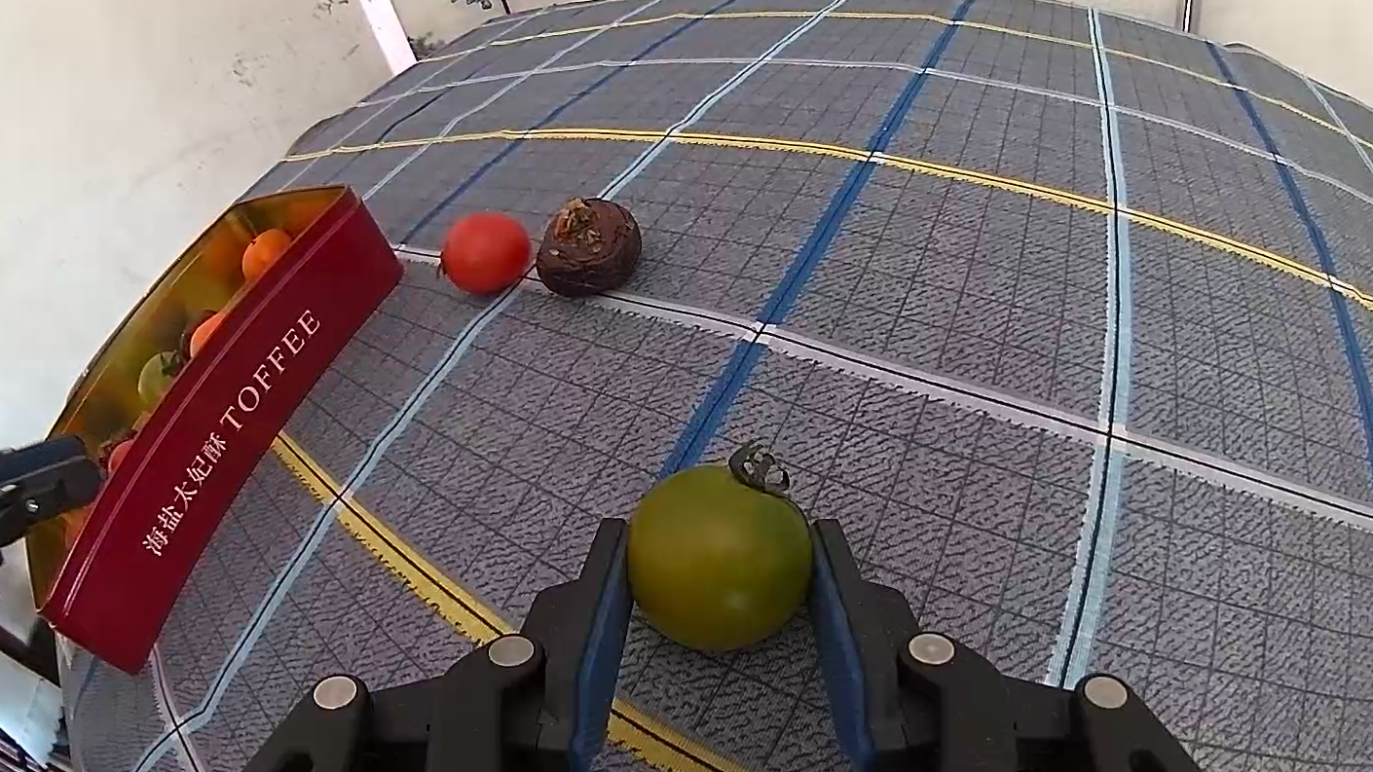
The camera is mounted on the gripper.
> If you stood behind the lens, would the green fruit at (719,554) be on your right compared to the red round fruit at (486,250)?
yes
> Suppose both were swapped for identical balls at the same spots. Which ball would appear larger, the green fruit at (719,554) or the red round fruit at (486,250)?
the green fruit
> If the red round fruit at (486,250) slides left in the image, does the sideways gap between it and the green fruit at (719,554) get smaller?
no
